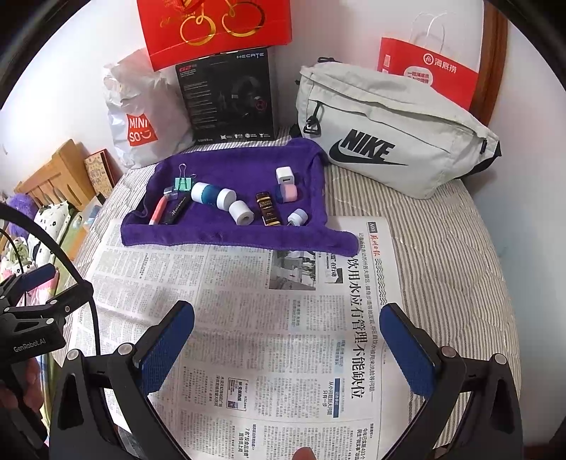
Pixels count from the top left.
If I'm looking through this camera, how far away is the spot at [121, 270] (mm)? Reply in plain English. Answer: The spot at [121, 270] sits 301 mm from the camera.
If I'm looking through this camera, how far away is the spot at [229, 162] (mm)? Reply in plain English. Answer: The spot at [229, 162] sits 422 mm from the camera.
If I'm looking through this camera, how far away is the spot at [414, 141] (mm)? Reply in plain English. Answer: The spot at [414, 141] sits 291 mm from the camera.
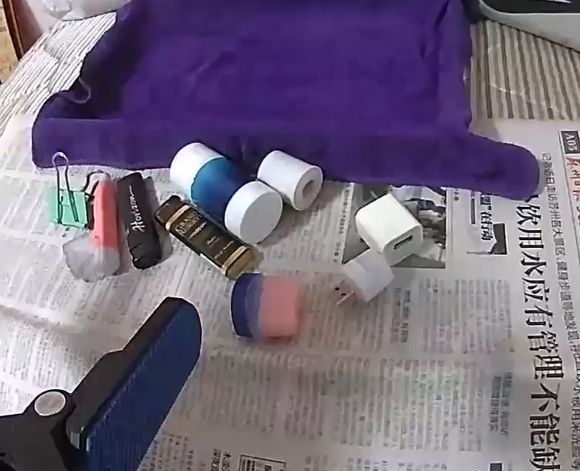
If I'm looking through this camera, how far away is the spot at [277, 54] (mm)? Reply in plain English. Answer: The spot at [277, 54] sits 402 mm from the camera.
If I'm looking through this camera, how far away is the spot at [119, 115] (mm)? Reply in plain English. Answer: The spot at [119, 115] sits 399 mm from the camera.
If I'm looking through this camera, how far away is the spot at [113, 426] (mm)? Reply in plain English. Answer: The spot at [113, 426] sits 78 mm from the camera.
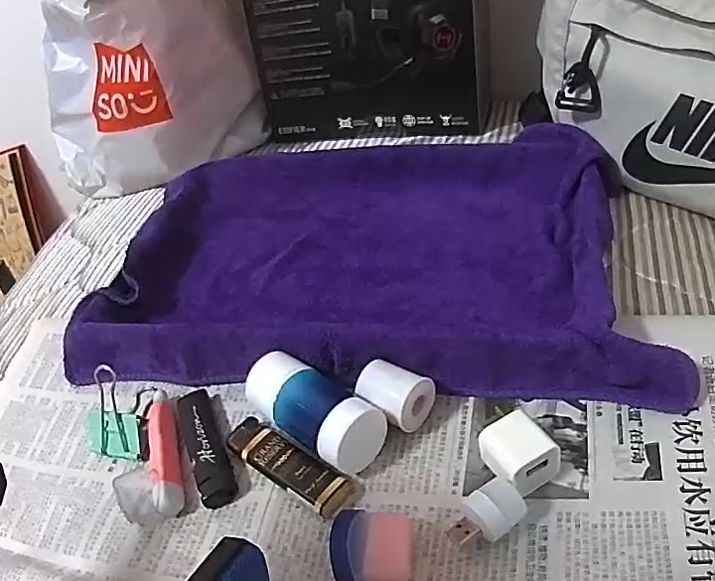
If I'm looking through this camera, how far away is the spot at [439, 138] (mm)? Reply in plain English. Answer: The spot at [439, 138] sits 562 mm from the camera.
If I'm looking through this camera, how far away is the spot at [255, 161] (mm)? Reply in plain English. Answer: The spot at [255, 161] sits 517 mm from the camera.
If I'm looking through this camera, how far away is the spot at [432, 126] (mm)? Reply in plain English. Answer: The spot at [432, 126] sits 560 mm from the camera.
